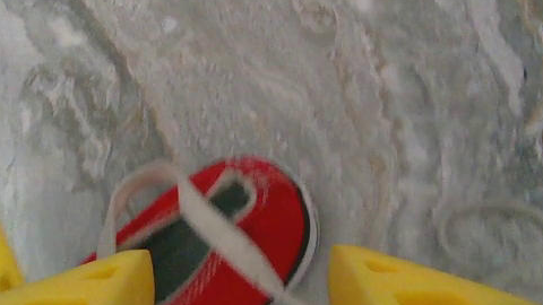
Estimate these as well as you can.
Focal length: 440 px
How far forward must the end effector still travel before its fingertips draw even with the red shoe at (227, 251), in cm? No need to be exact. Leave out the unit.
5
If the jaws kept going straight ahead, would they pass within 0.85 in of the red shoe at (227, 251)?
no
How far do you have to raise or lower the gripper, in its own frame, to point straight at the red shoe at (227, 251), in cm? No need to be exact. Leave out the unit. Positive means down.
4
